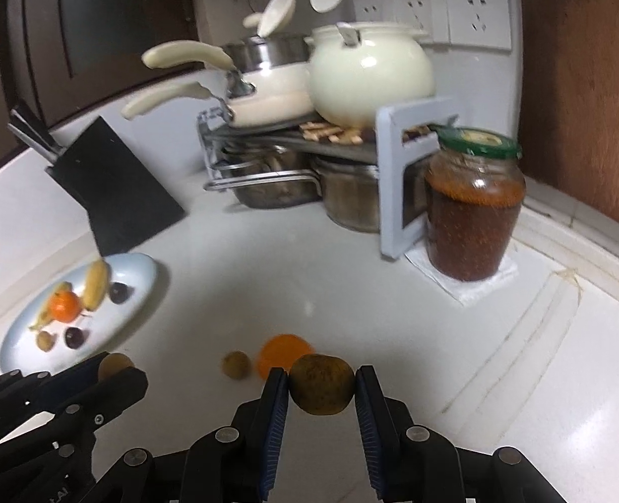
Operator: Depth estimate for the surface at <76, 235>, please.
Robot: 48.0 cm
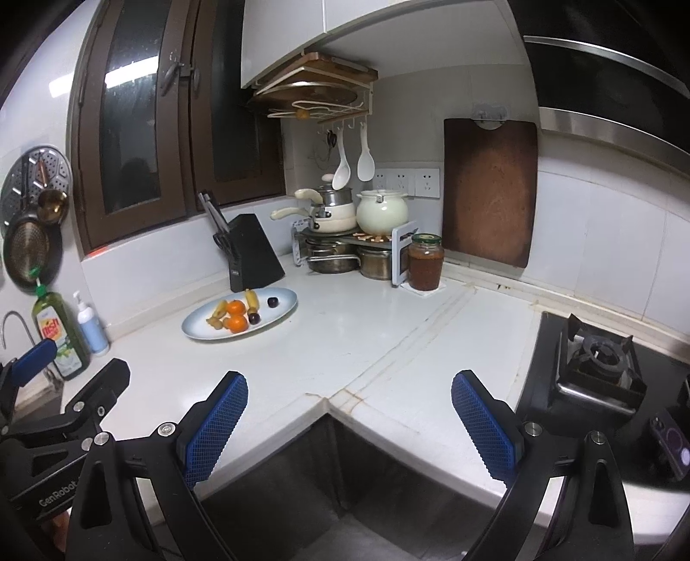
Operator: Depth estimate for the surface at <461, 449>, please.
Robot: 28.9 cm
